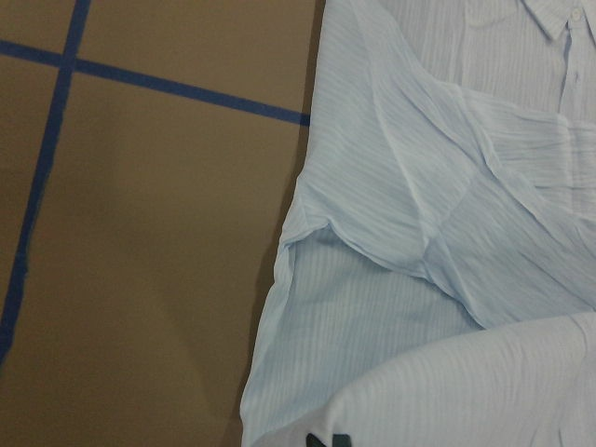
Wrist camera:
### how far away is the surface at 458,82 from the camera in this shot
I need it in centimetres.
39.0 centimeters

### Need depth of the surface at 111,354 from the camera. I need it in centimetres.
29.4 centimeters

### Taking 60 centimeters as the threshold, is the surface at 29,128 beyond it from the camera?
nope

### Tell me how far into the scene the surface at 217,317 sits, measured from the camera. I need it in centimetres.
31.5 centimeters

